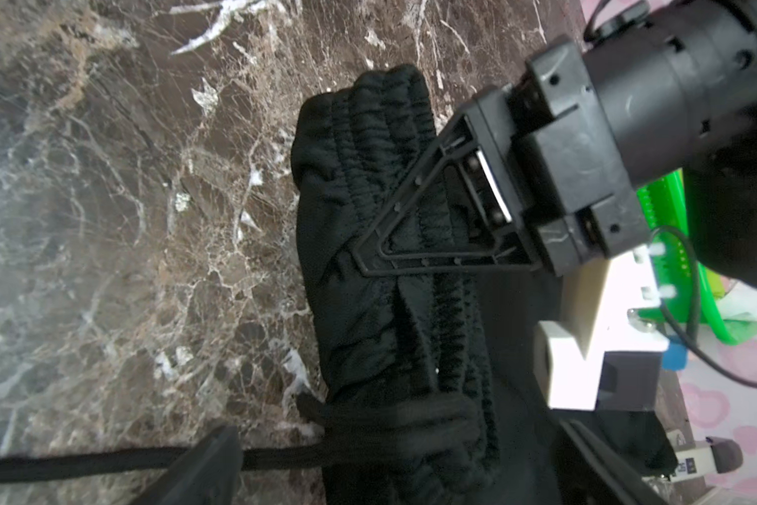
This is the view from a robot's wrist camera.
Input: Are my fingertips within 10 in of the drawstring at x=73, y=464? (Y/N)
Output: Y
